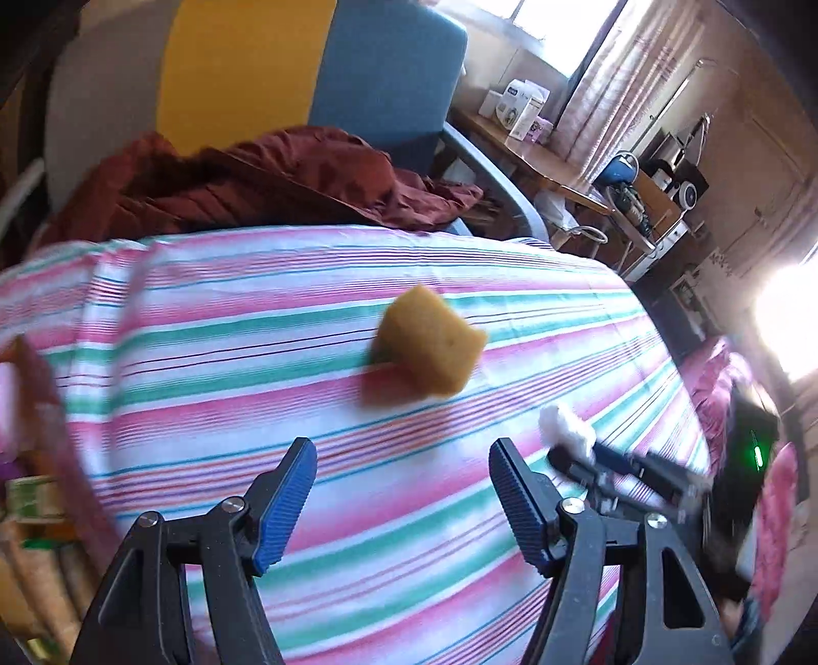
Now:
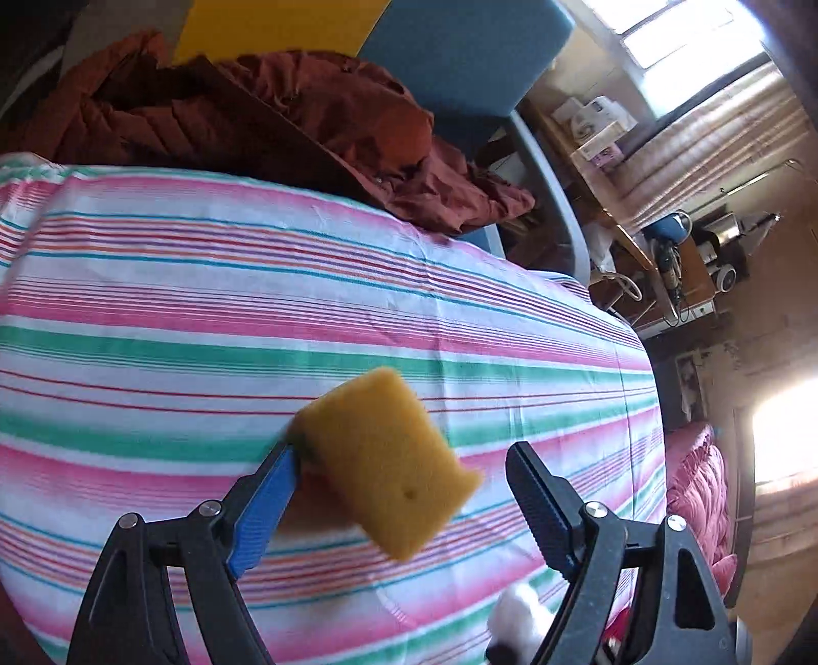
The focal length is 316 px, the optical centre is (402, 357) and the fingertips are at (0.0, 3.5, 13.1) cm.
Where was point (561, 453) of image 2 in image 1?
[554, 348]
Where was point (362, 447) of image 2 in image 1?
[417, 327]
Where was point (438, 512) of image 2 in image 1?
[470, 353]
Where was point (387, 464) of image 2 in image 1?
[433, 332]
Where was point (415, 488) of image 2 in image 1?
[452, 338]
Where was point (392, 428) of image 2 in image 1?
[430, 314]
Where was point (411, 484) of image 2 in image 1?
[450, 337]
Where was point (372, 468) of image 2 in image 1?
[425, 336]
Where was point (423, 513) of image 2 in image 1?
[461, 352]
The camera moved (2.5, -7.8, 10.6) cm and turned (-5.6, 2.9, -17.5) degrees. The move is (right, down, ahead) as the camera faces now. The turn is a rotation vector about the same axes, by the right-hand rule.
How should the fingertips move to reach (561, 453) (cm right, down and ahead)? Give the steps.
In image 1: (554, 348)
Lens distortion: too large to triangulate
Depth ~ 24.8 cm
Right of the camera ~ 14.2 cm
Down from the camera ~ 8.7 cm
Offset = (right, down, depth) - fingertips = (14.2, 8.7, 24.8) - (0.0, 3.5, 13.1) = (14.2, 5.2, 11.7) cm
Is that point where the fingertips would close? no
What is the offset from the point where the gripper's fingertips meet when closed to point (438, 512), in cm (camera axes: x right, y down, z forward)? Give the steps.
In image 1: (470, 353)
Lens distortion: too large to triangulate
Depth ~ 12.4 cm
Right of the camera ~ 1.6 cm
Down from the camera ~ 6.7 cm
Offset = (right, down, depth) - fingertips = (1.6, 6.7, 12.4) - (0.0, 3.5, 13.1) = (1.6, 3.2, -0.7) cm
Is that point where the fingertips would close? no
